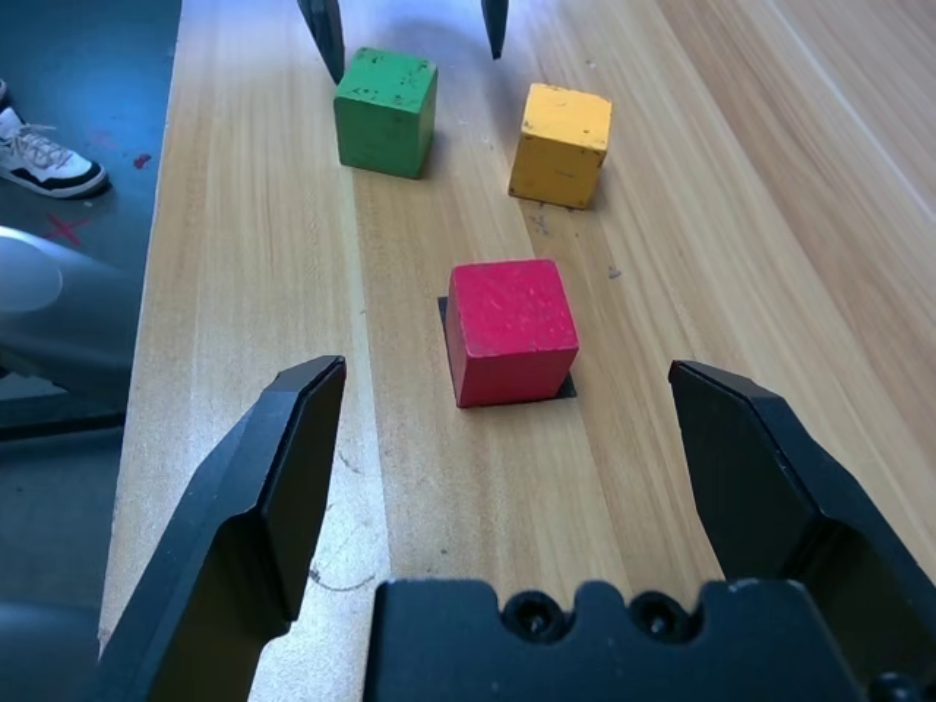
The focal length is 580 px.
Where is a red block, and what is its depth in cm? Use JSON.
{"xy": [512, 328], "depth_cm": 20.2}
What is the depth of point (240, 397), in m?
0.220
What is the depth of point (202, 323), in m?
0.235
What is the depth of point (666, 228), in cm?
29.0
